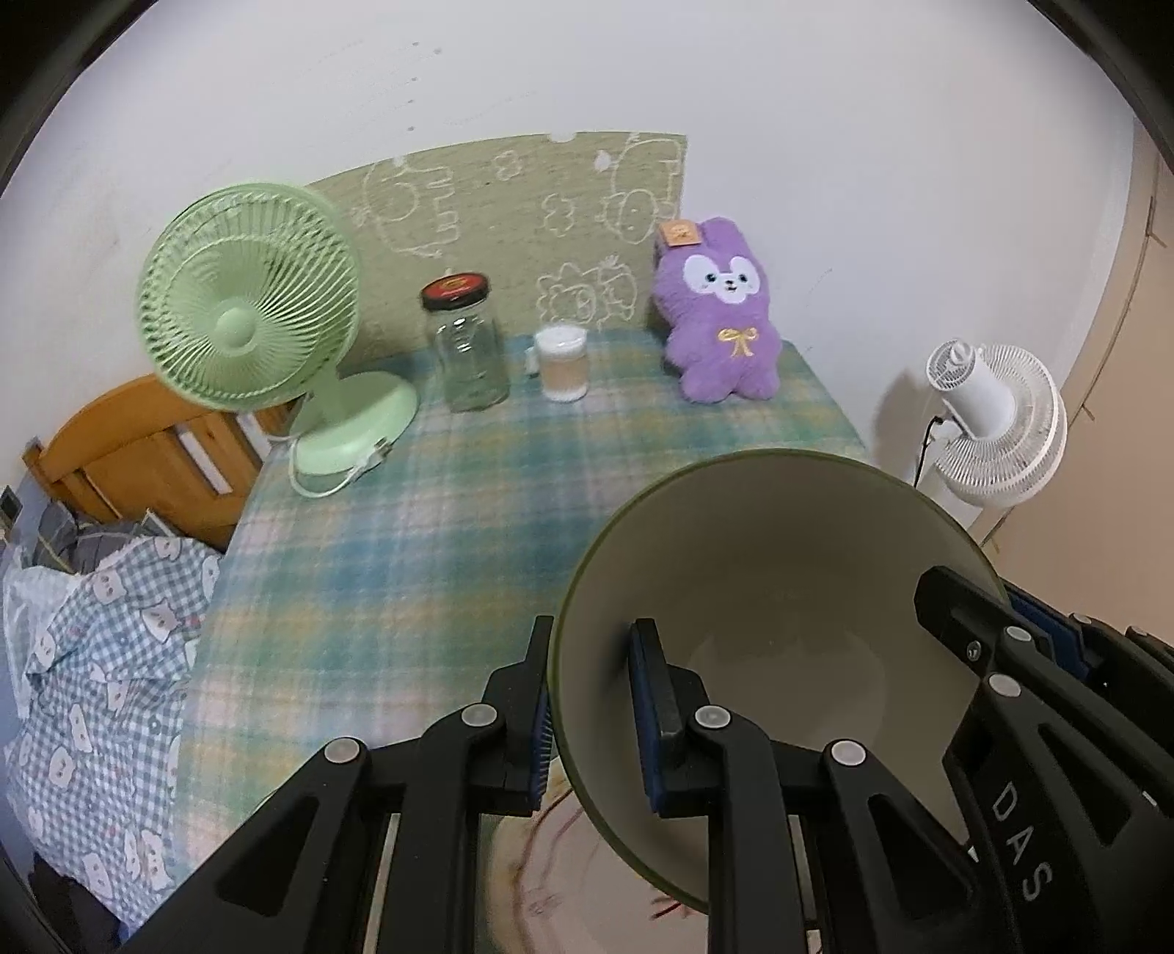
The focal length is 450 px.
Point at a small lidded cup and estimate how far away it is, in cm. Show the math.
Location: (560, 364)
Opposite edges: (537, 365), (588, 361)
Span in pixels = sqrt((588 - 537)^2 + (365 - 361)^2) = 51 px
Actual span ≈ 5.3 cm
Distance = focal length * actual span / span in pixels = 450 * 5.3 / 51 = 46.8 cm
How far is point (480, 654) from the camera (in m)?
0.31
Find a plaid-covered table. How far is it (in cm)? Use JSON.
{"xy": [439, 558], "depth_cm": 36.2}
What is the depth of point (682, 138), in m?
0.37
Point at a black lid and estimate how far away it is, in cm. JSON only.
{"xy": [455, 291], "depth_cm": 38.7}
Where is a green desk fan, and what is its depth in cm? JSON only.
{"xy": [249, 331], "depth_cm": 25.2}
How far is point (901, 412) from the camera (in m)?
0.73
